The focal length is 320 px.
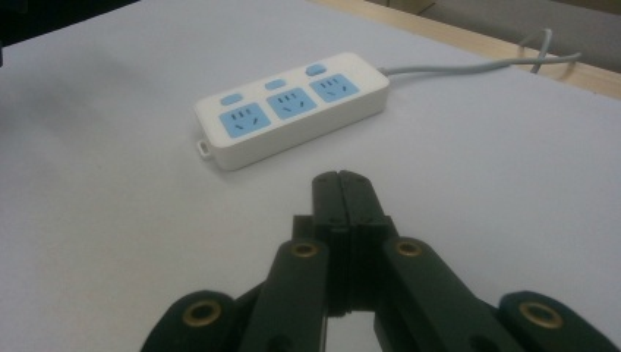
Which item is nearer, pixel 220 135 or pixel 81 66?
pixel 220 135

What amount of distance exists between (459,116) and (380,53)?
0.418 feet

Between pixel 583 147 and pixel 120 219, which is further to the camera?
pixel 583 147

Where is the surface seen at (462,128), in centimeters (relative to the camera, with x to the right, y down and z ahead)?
(13.7, -4.3, 28.3)

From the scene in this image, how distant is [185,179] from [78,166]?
9.9cm

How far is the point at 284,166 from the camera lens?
261 millimetres

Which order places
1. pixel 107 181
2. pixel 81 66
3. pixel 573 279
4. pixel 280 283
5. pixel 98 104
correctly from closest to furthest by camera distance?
pixel 280 283 → pixel 573 279 → pixel 107 181 → pixel 98 104 → pixel 81 66

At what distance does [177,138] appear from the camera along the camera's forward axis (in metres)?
0.288

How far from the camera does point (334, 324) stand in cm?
18.2

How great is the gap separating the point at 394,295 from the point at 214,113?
0.761ft

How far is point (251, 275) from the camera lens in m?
0.203

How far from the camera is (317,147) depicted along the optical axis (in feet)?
0.896

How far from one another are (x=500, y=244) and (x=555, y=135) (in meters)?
0.134

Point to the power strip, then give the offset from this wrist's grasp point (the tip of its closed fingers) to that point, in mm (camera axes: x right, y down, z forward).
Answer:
(289,107), offset (-25, -65, 149)

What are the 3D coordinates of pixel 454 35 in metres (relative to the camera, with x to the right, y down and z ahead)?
(0.200, -0.193, 0.433)

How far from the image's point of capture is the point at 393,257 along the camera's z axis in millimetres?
69

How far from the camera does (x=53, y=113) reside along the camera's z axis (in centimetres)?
31.9

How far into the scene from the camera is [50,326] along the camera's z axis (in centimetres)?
18.7
